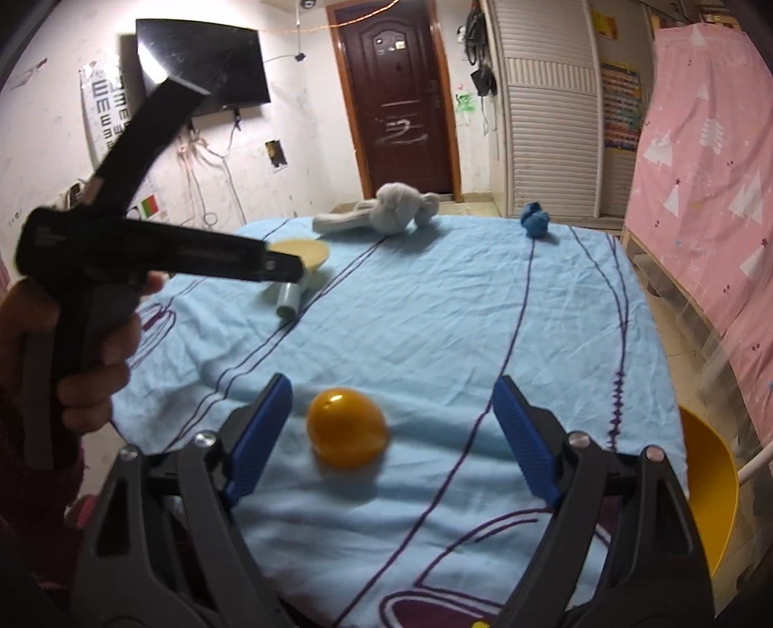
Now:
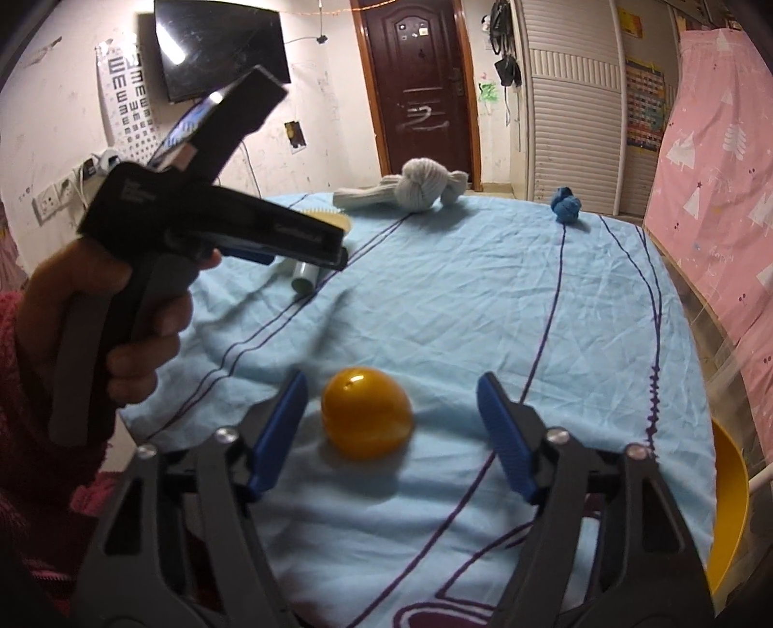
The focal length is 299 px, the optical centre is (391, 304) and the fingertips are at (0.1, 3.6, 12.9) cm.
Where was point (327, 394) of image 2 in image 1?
[311, 412]
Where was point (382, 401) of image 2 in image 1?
[359, 417]
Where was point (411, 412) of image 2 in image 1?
[386, 425]
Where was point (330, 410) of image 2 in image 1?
[315, 426]
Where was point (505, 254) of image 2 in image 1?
[474, 273]
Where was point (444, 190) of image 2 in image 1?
[417, 212]
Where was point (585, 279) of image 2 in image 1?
[551, 292]
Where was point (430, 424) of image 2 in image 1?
[403, 435]
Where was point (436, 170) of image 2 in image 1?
[408, 195]
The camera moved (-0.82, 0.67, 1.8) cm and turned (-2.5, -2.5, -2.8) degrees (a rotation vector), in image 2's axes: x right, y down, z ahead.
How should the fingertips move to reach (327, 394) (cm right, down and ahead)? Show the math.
In image 1: (311, 412)
Lens distortion: small
Corrected for the turn = (311, 412) rotated by (2.5, 2.5, 2.8) degrees = (321, 393)
Disparity in x = 321 - 327 = -6 px, too small to triangulate
Depth ≈ 11.4 cm
Right of the camera ≈ -2.6 cm
Down from the camera ≈ 3.6 cm
Offset = (right, down, depth) - fingertips = (-2.6, 3.6, 11.4) - (0.1, 3.6, 12.9) = (-2.7, 0.0, -1.5) cm
Would closing now pinch that exact spot? maybe
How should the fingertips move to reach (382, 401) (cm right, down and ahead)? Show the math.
In image 1: (359, 417)
Lens distortion: too large to triangulate
Depth ≈ 11.0 cm
Right of the camera = (x - centre x) · depth / focal length = (382 - 391) · 11.0 / 299 = -0.3 cm
Down from the camera = (y - centre y) · depth / focal length = (401 - 304) · 11.0 / 299 = 3.6 cm
Offset = (right, down, depth) - fingertips = (-0.3, 3.6, 11.0) - (0.1, 3.6, 12.9) = (-0.4, 0.0, -1.9) cm
Would closing now pinch that exact spot? yes
